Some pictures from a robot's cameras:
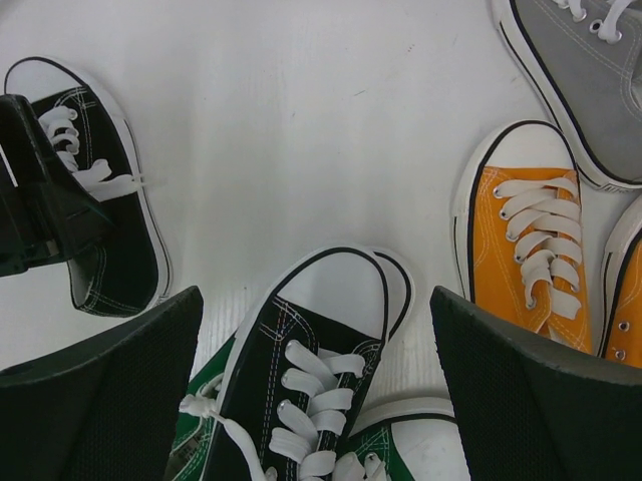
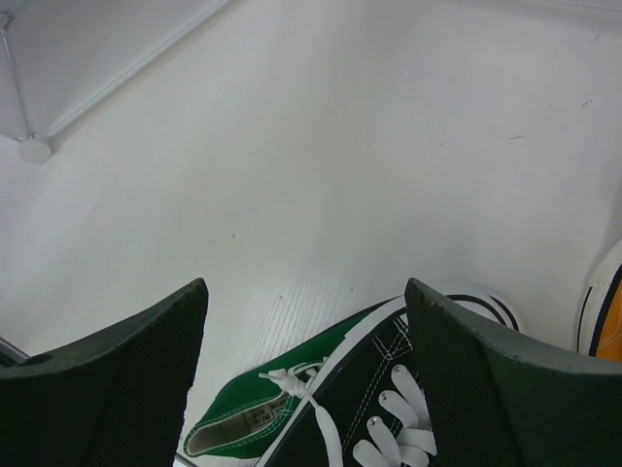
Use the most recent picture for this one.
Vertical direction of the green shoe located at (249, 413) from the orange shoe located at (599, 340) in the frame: down
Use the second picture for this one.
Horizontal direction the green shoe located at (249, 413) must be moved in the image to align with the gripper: right.
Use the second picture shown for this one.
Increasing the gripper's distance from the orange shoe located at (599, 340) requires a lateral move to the left.
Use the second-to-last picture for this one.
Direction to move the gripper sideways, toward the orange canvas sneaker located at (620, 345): right.
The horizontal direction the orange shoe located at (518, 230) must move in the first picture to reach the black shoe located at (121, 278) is left.
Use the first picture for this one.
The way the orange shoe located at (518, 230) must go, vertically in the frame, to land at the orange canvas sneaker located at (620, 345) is down.
